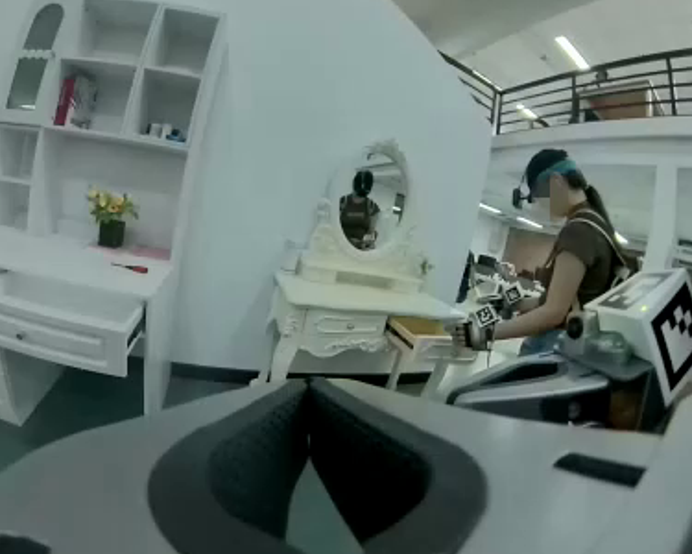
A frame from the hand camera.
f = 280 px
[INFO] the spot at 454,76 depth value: 1.67 m
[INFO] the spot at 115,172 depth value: 1.05 m
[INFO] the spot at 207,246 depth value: 1.35 m
